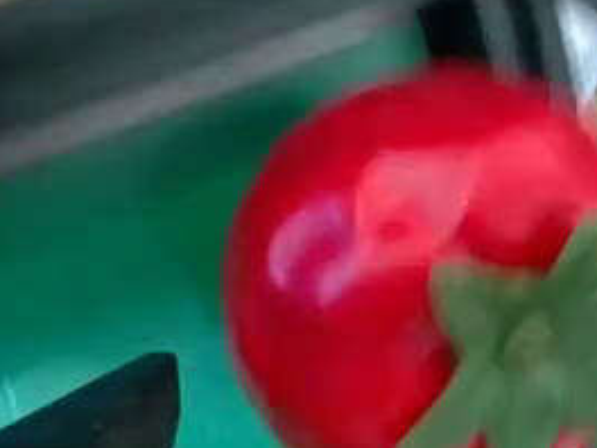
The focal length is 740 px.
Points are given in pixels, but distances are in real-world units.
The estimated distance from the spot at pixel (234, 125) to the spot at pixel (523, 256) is 2.7 inches.
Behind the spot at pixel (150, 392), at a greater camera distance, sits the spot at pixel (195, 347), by 2.3 inches.
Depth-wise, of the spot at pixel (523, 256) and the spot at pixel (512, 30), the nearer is the spot at pixel (523, 256).
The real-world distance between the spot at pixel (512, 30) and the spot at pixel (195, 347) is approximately 4.0 inches.
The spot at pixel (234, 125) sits 5.9 inches from the camera.
